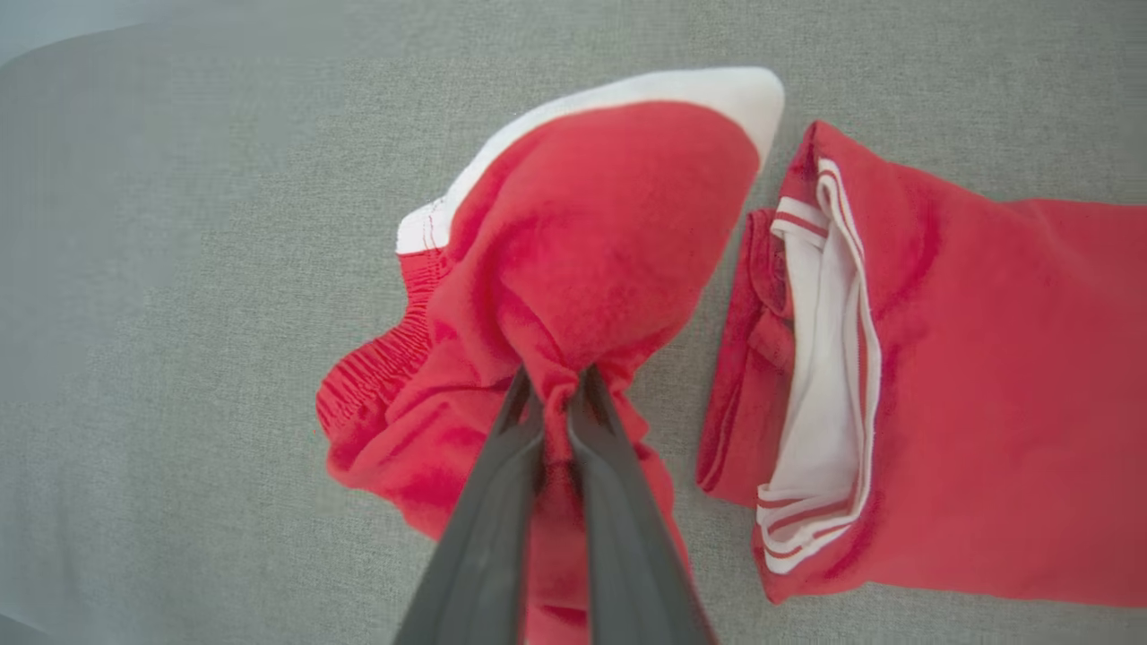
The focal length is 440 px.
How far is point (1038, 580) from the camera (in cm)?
16.1
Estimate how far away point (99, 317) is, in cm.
26.6
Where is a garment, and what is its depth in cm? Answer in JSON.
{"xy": [926, 437], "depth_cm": 15.8}
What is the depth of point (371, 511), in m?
0.22
